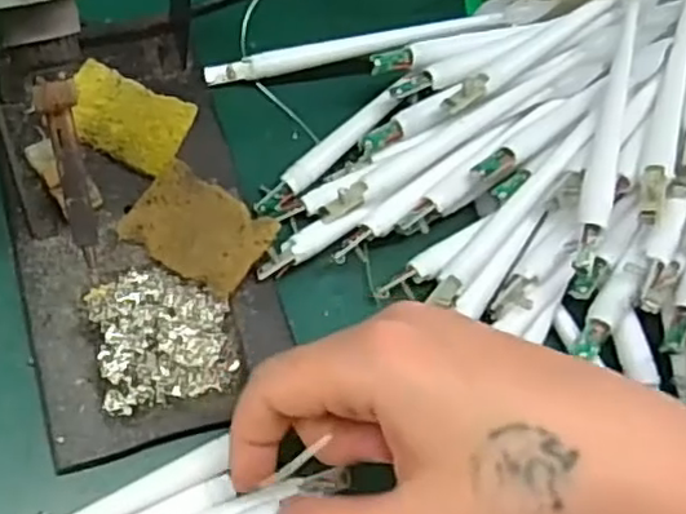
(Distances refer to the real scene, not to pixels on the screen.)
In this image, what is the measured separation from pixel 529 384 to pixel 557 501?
0.030 metres

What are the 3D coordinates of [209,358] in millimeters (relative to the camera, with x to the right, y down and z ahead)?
(-53, 39, 301)

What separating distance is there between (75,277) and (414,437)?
15.5cm

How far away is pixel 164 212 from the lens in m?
0.313

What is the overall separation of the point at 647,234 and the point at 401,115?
0.107 metres

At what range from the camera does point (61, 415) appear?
0.279 m

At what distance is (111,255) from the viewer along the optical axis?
0.309 m

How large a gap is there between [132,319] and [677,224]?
0.218 metres

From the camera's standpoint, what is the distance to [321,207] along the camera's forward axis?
13.03 inches

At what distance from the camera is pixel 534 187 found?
341mm

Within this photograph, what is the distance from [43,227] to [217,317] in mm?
81

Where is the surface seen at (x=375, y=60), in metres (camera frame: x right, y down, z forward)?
(0.012, -0.087, 0.350)

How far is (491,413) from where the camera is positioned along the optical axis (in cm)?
21.8

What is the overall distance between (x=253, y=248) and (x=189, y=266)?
2.7 centimetres

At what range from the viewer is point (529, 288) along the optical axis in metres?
0.328

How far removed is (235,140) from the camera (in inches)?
13.92

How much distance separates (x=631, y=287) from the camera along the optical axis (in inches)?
13.22

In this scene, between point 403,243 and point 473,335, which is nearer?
point 473,335

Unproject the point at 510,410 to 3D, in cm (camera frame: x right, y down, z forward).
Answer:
(4.1, 3.9, 21.9)
